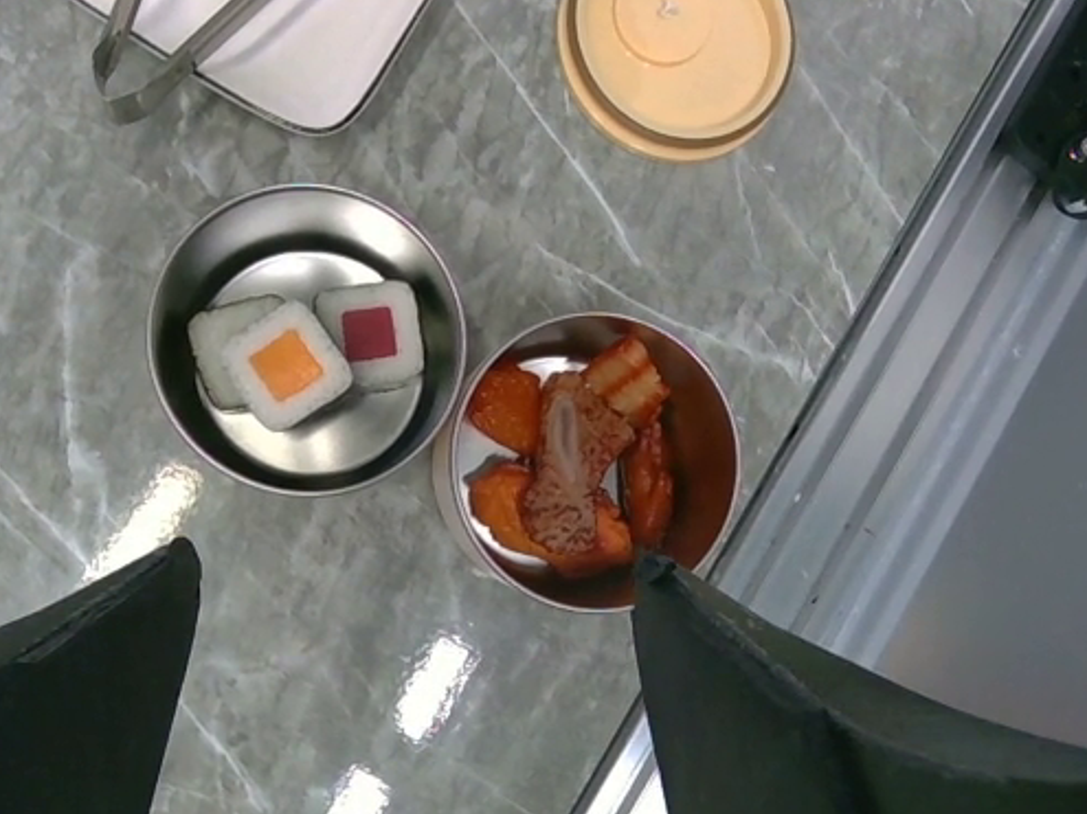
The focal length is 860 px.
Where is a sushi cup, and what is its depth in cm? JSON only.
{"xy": [290, 242], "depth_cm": 35.8}
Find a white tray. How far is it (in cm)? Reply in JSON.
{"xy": [310, 58], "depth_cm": 35.6}
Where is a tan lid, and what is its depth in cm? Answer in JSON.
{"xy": [673, 23], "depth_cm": 39.5}
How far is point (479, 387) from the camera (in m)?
0.36
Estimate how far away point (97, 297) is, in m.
0.36
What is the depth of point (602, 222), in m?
0.40
